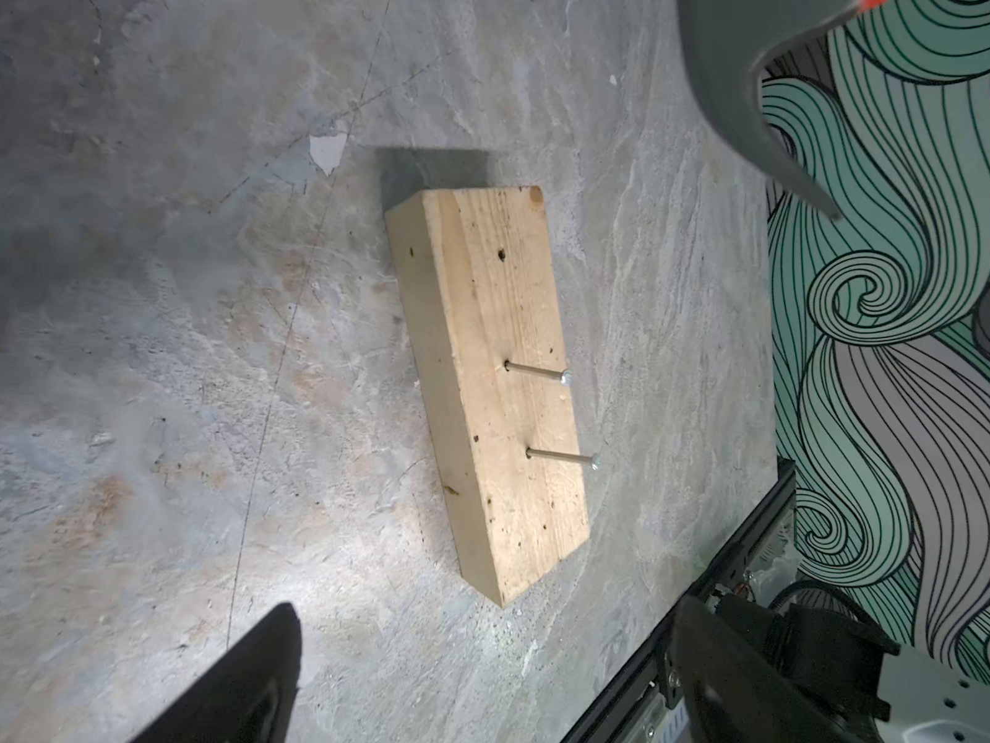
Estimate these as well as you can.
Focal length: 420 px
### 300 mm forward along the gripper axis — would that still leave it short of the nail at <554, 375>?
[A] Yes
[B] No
[B]

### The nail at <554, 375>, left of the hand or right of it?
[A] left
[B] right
[B]

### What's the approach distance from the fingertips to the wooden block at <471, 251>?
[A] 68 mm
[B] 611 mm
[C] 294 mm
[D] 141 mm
[D]

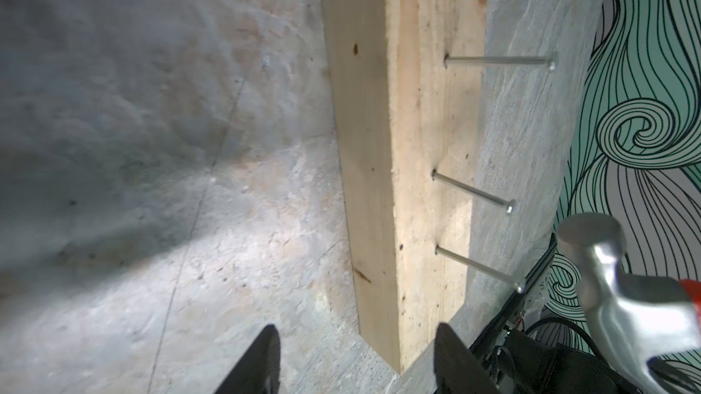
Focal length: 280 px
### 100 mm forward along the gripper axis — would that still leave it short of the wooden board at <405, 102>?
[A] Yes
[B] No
[B]

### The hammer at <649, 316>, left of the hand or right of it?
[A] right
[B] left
[A]

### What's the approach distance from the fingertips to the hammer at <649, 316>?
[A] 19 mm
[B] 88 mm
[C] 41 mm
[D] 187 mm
[A]

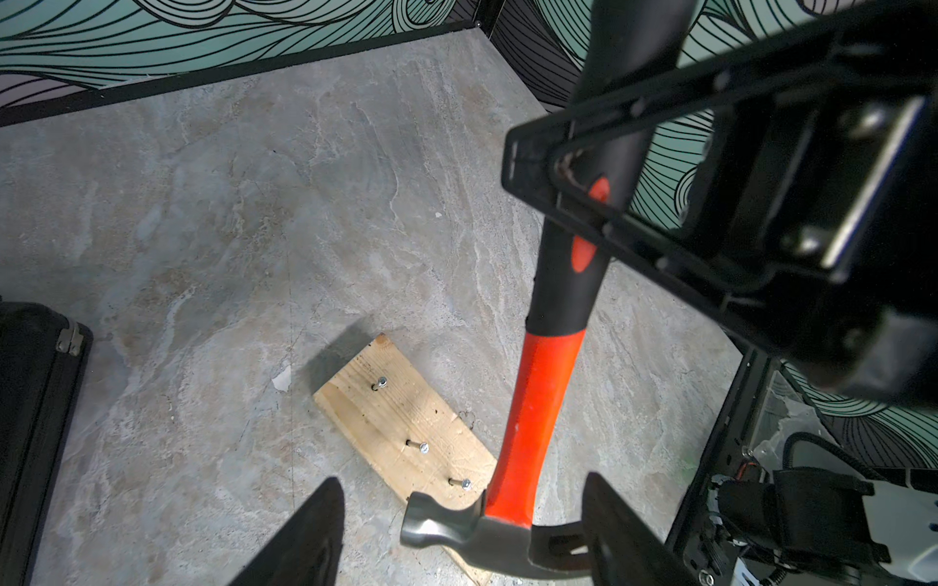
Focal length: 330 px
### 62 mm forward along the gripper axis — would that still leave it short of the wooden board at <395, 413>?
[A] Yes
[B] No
[A]

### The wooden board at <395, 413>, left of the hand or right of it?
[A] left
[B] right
[A]

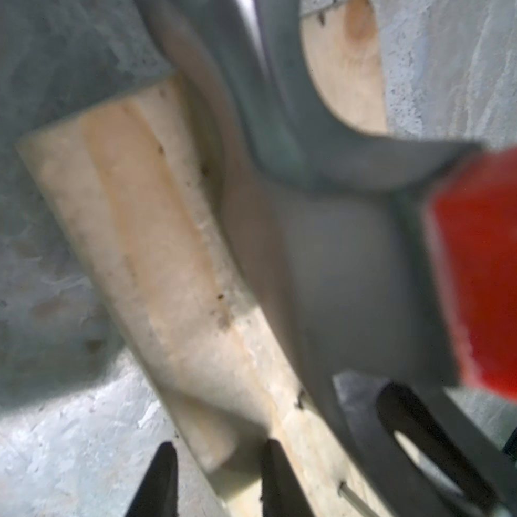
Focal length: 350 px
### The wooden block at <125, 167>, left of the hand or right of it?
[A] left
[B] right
[A]

